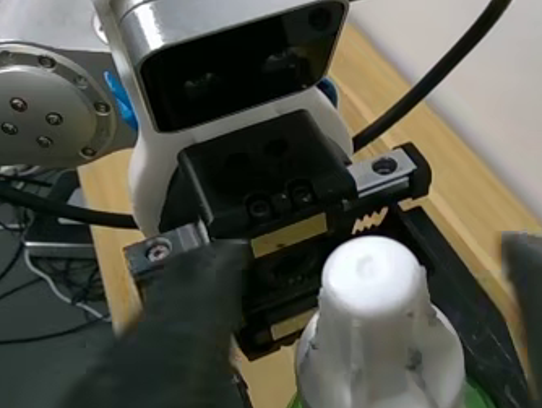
[request] Is point (x=174, y=296) nearer the camera than point (x=154, y=15) is?
A) Yes
B) No
[reply] A
[request] camera to point (x=145, y=150) distance pls
A) 32 cm
B) 17 cm
C) 62 cm
D) 9 cm
[reply] B
[request] Camera-to-point (x=427, y=399) range?
A) 10 cm
B) 7 cm
[reply] A
